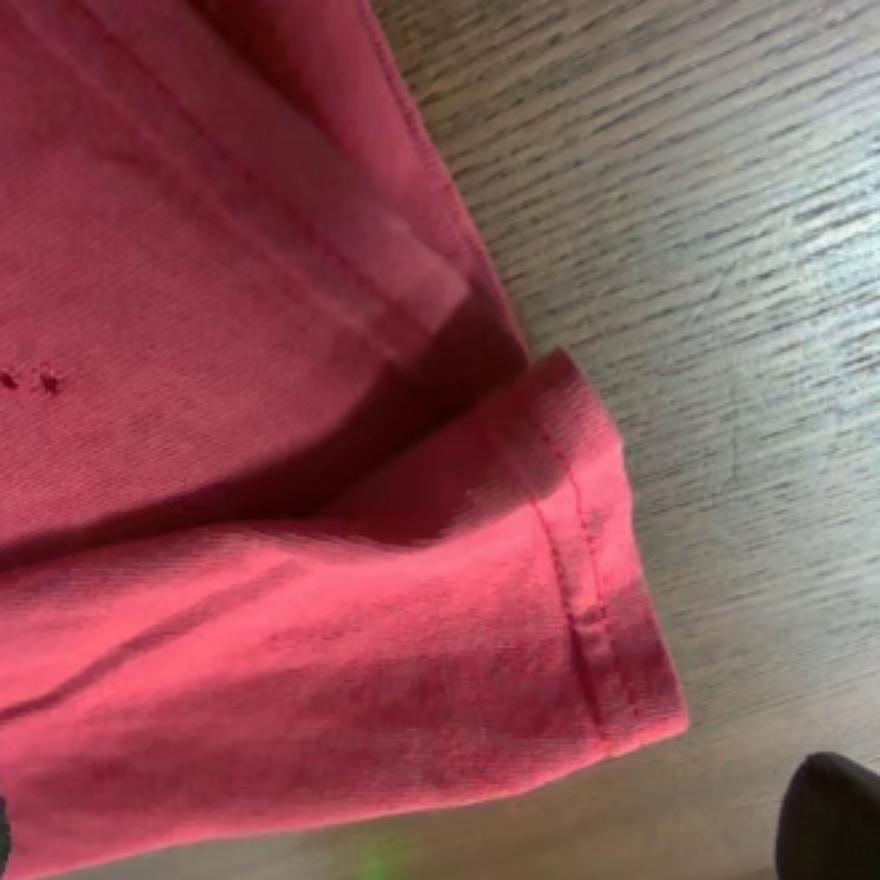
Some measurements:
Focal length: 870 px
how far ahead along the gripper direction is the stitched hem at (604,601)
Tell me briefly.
Approximately 5.0 cm.
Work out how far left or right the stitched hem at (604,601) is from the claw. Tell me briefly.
3.5 cm to the right, roughly.
